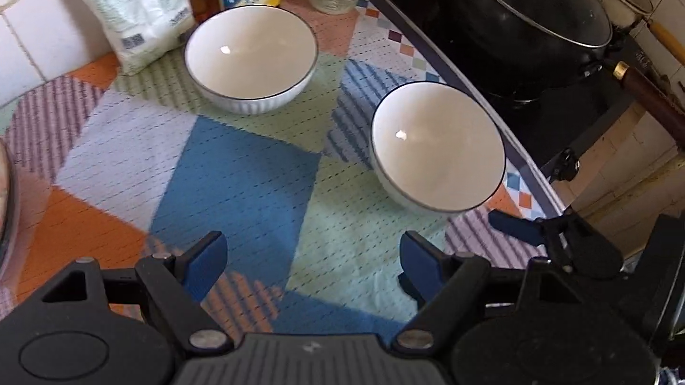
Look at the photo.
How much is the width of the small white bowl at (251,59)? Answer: I'd say 116 mm.
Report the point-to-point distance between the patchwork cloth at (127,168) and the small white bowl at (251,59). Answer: Close to 159 mm.
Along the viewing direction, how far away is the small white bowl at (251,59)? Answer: Approximately 335 mm.
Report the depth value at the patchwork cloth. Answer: The patchwork cloth sits about 303 mm away.
